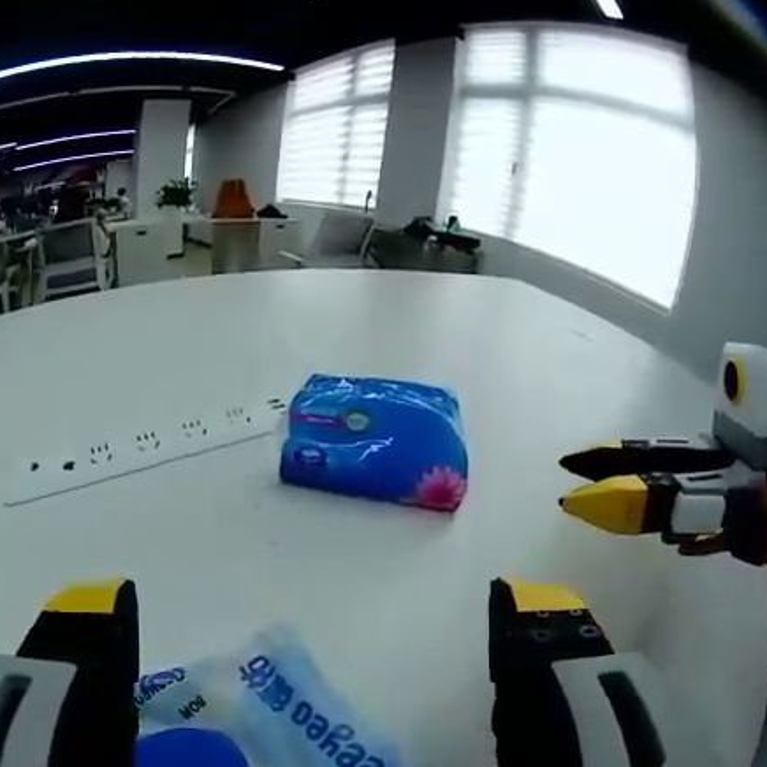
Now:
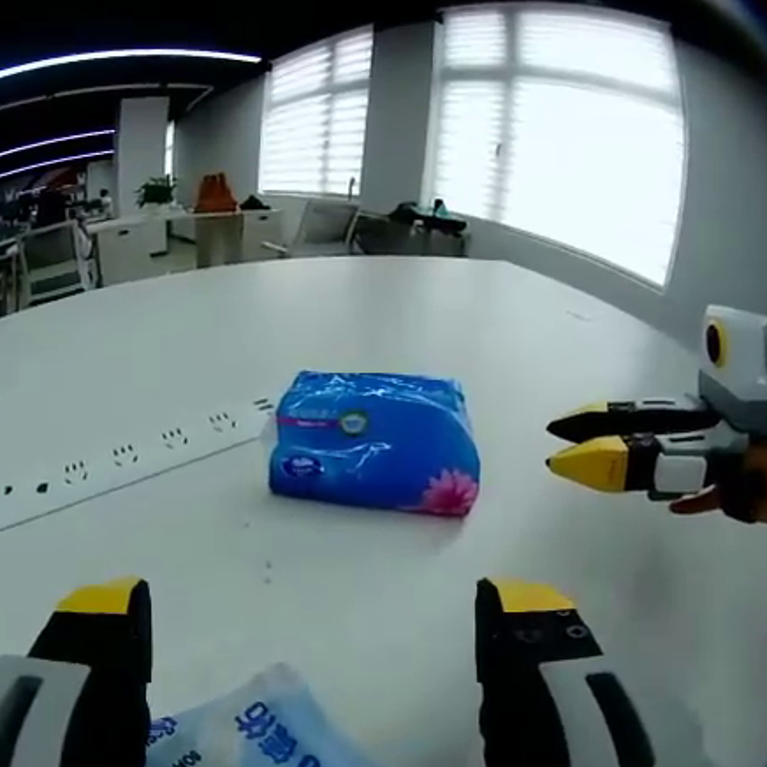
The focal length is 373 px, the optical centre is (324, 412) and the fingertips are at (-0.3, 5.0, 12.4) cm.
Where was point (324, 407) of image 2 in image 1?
[332, 406]
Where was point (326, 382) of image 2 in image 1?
[335, 384]
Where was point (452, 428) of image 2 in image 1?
[446, 430]
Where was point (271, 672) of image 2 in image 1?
[273, 631]
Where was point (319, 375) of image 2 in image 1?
[329, 378]
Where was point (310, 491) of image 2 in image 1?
[316, 479]
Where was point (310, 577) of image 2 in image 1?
[312, 554]
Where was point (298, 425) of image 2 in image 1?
[308, 421]
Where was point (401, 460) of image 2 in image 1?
[399, 456]
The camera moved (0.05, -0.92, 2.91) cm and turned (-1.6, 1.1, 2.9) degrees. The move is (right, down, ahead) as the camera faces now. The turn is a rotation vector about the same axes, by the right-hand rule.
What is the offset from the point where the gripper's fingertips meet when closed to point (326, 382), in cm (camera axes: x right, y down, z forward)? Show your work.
In image 1: (335, 384)
Lens distortion: small
With the camera's turn undone = (335, 384) rotated by (1.6, -1.1, -2.9) degrees = (326, 373)
Shift in y = 373 - 382 = -9 px, too small to triangulate
Depth by eye ≈ 24.4 cm
Right of the camera = (x - centre x) * depth / focal length = (326 - 324) * 24.4 / 373 = 0.1 cm
Down from the camera = (y - centre y) * depth / focal length = (382 - 412) * 24.4 / 373 = -2.0 cm
From the fingertips = (right, down, depth) - fingertips = (0.1, -2.0, 24.4) - (-0.3, 5.0, 12.4) = (0.4, -7.0, 12.0) cm
If I closed now, would that point be between the fingertips? no
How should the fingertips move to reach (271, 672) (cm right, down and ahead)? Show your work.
In image 1: (273, 631)
Lens distortion: too large to triangulate
Depth by eye ≈ 13.3 cm
Right of the camera ≈ -2.3 cm
Down from the camera ≈ 11.4 cm
From the fingertips = (right, down, depth) - fingertips = (-2.3, 11.4, 13.3) - (-0.3, 5.0, 12.4) = (-2.0, 6.4, 0.9) cm
If I closed now, would that point be between the fingertips? no
